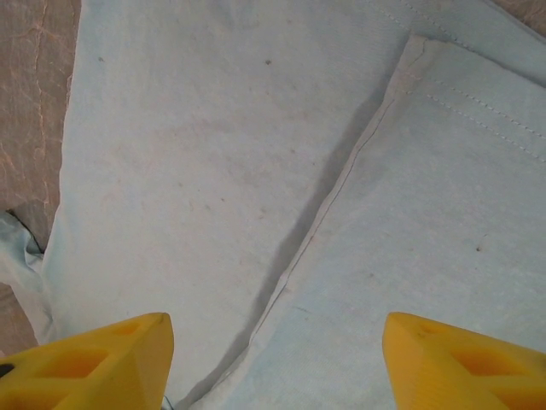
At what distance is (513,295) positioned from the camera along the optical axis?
0.487 feet

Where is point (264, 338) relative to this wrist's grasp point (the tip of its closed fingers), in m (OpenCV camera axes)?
(-0.009, 0.064, 0.149)

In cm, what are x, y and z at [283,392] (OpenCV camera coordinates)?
(0.5, 14.6, 25.4)

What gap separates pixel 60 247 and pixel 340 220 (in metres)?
0.321

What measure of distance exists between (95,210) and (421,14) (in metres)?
0.285

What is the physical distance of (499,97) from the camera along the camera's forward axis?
126 millimetres

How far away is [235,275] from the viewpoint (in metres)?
0.234

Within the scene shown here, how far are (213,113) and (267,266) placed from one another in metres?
0.100

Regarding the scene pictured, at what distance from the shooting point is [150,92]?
21.3 cm

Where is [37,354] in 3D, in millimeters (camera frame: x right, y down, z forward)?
(-49, 31, 68)

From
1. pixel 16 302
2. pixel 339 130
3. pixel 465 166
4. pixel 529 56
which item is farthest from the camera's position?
pixel 16 302

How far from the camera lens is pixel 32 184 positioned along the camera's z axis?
0.336m

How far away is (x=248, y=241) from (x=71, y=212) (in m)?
0.205

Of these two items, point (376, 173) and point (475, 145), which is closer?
point (475, 145)

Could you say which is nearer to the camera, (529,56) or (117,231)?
(529,56)

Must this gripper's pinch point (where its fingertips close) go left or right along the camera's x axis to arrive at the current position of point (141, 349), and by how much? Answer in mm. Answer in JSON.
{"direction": "left", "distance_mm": 31}

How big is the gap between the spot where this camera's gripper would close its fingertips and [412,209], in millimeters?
96

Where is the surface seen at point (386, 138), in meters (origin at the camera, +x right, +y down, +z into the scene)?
(0.050, -0.029, 0.151)

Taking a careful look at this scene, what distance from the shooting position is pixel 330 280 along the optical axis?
0.195 m

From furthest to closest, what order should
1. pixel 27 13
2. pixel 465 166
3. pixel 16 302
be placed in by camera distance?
pixel 16 302 > pixel 27 13 > pixel 465 166

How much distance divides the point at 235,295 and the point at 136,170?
0.117 metres

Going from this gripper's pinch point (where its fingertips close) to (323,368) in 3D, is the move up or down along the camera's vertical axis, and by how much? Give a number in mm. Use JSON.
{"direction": "down", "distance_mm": 77}

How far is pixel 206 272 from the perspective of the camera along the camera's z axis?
9.79 inches

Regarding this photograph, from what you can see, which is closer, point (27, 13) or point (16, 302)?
point (27, 13)

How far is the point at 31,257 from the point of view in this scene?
1.294 ft

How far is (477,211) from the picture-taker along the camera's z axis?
144mm

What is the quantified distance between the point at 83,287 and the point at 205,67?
0.299 meters
